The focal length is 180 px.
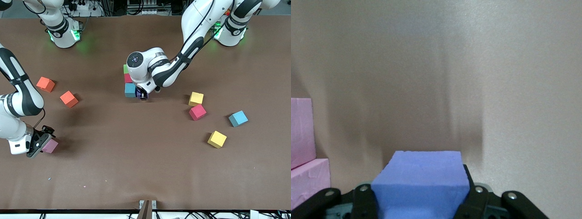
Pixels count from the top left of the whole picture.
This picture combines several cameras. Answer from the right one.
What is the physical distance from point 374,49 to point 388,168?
10.6 cm

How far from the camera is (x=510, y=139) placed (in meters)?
0.16

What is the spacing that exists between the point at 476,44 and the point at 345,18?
12.3cm

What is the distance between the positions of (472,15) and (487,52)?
3.6cm

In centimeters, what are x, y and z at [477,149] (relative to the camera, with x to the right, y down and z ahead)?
(3.6, 3.6, 16.3)

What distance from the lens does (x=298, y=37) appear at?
16.4cm

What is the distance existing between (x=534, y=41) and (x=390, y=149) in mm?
163

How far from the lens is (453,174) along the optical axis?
120mm

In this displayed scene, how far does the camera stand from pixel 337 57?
0.537 ft

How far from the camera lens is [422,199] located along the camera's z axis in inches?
4.19

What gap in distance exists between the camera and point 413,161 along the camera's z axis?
0.14 meters

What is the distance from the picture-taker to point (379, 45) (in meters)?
0.16

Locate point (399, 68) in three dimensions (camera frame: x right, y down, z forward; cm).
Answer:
(-3.5, -4.0, 16.2)

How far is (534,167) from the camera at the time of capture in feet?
0.53
